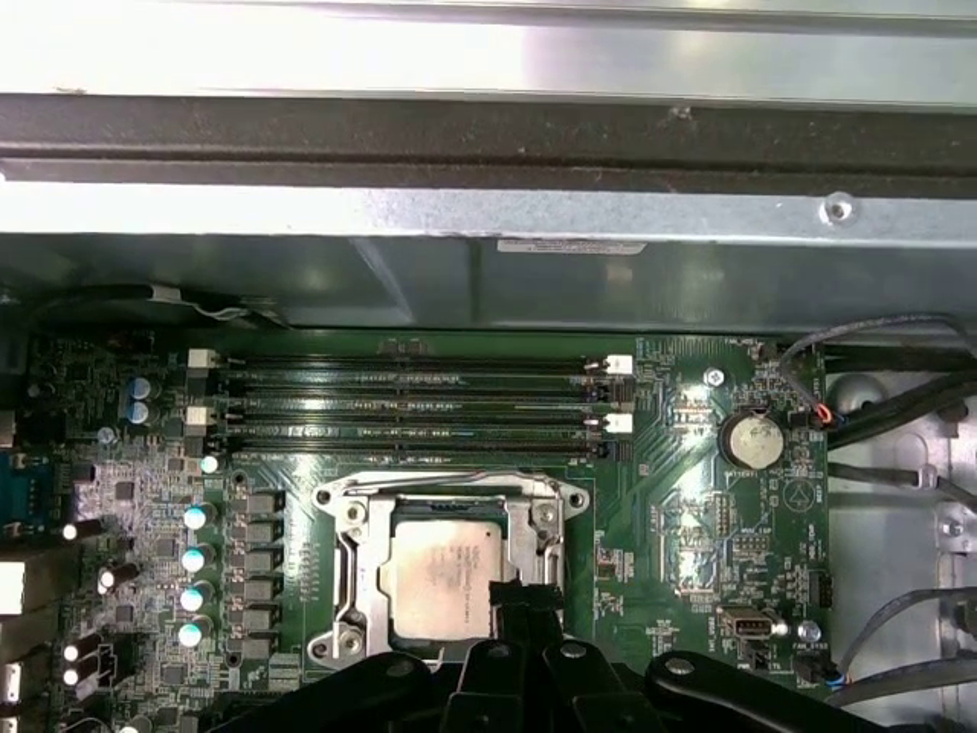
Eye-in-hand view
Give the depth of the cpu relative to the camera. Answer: 21.8 cm, roughly.
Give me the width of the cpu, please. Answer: I'd put it at 4.1 cm.
